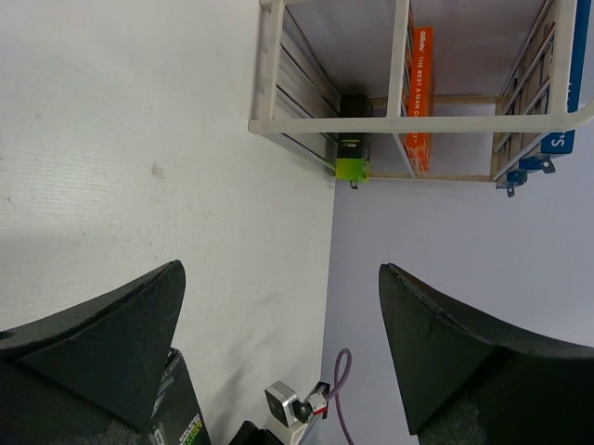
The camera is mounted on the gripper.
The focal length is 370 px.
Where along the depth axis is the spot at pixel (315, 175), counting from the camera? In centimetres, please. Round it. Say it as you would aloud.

seventy-six centimetres

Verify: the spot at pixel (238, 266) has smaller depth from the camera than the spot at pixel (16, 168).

no

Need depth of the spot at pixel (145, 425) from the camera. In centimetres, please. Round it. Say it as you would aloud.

eleven centimetres

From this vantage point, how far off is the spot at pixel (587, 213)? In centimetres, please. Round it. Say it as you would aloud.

seventy-seven centimetres

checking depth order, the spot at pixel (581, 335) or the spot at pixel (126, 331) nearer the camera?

the spot at pixel (126, 331)

